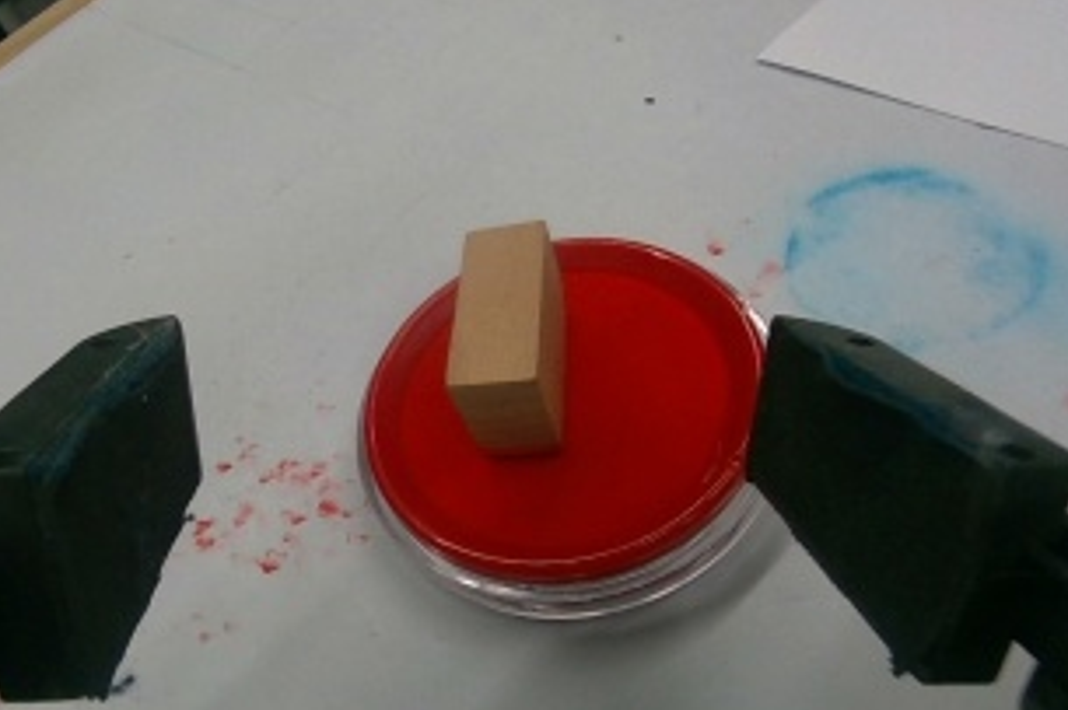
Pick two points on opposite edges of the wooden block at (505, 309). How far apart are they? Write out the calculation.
Physical span: about 4.1 cm
Endpoints: (505, 225), (505, 452)
Span in pixels = 452 - 225 = 227 px
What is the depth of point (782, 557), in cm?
12.8
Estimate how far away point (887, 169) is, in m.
0.166
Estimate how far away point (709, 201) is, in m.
0.177
